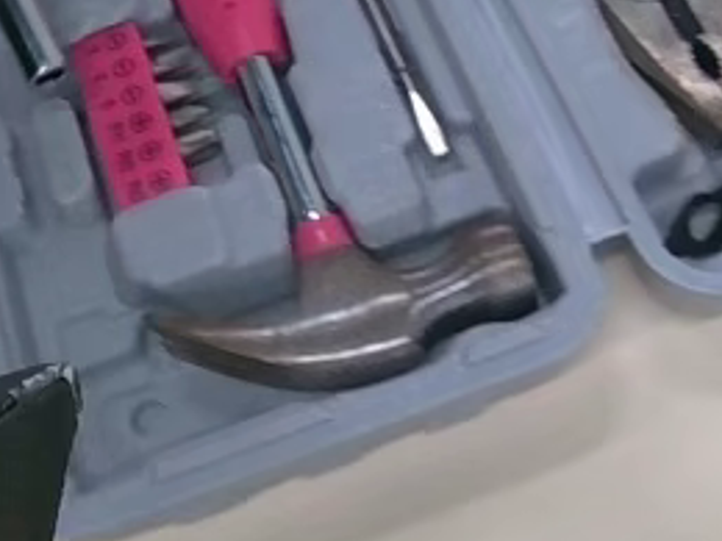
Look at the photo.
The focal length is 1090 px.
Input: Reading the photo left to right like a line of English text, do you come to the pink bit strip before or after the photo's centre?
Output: before
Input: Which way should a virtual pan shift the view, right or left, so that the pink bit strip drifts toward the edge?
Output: right
